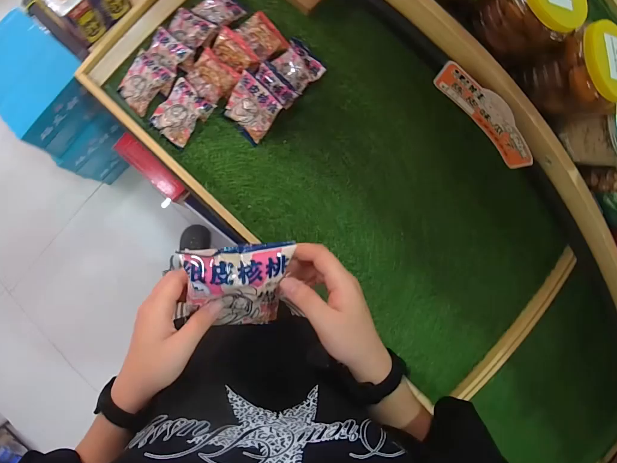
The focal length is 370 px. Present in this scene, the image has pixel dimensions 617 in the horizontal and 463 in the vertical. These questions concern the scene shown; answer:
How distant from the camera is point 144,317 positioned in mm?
292

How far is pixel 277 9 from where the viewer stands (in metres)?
0.70

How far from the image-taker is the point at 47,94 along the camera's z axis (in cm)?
62.4

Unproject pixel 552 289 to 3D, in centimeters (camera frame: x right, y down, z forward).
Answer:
(65.3, 16.3, 80.2)

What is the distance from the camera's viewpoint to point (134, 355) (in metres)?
0.28

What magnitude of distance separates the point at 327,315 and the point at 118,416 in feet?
0.70

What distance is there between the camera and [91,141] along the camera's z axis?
35.22 inches

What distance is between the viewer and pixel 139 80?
25.09 inches

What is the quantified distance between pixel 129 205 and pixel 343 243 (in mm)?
922

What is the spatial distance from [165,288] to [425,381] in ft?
2.48

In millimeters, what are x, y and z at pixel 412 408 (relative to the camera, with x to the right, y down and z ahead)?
(120, 186, 350)

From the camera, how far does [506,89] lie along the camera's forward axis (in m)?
0.34

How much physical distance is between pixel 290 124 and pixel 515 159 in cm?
47.0

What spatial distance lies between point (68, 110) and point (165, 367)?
74.5 centimetres

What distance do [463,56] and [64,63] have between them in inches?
31.09

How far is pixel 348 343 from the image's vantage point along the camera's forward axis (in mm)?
317

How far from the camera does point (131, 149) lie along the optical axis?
0.88 metres

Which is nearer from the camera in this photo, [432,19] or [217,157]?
[432,19]

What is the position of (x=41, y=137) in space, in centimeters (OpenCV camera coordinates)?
(-62.9, -22.0, 68.7)
